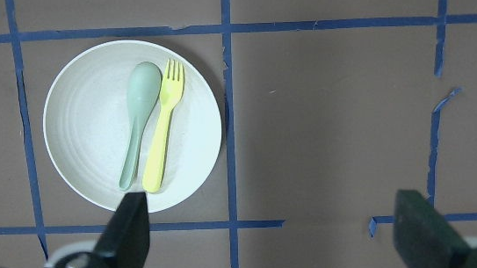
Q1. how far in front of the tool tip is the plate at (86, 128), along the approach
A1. 12.3 inches from the fingertips.

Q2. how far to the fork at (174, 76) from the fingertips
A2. About 12.6 inches.

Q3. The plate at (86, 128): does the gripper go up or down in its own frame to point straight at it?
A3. Move the gripper down.

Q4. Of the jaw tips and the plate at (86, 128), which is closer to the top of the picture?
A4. The plate at (86, 128) is closer to the top edge than the jaw tips.

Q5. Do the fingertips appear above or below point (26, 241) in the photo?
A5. The fingertips appear above point (26, 241) in the photo.

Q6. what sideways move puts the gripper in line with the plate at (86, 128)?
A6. That's 7.8 inches left.

